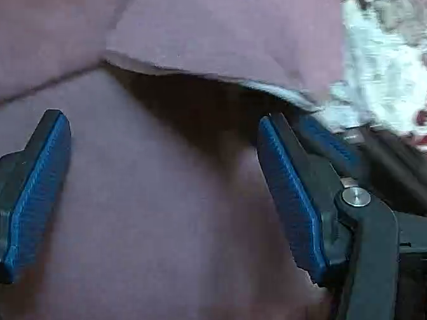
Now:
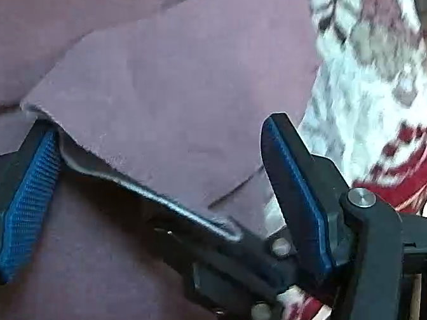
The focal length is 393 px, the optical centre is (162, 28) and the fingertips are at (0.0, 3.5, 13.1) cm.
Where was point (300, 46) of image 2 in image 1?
[322, 16]
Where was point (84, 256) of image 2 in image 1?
[98, 251]
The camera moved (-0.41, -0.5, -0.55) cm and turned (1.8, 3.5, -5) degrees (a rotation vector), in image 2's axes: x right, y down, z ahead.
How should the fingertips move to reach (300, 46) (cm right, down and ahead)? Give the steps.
In image 1: (322, 16)
Lens distortion: too large to triangulate
Estimated depth ≈ 24.9 cm
Right of the camera ≈ 9.2 cm
Down from the camera ≈ 1.2 cm
Offset = (right, down, depth) − fingertips = (9.2, 1.2, 24.9) − (0.0, 3.5, 13.1) = (9.2, -2.3, 11.8) cm
Between the fingers? no
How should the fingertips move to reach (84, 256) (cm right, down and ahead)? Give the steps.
In image 1: (98, 251)
Lens distortion: too large to triangulate
Estimated depth ≈ 12.3 cm
Right of the camera ≈ -2.8 cm
Down from the camera ≈ 8.3 cm
Offset = (right, down, depth) − fingertips = (-2.8, 8.3, 12.3) − (0.0, 3.5, 13.1) = (-2.8, 4.8, -0.8) cm
Between the fingers? no
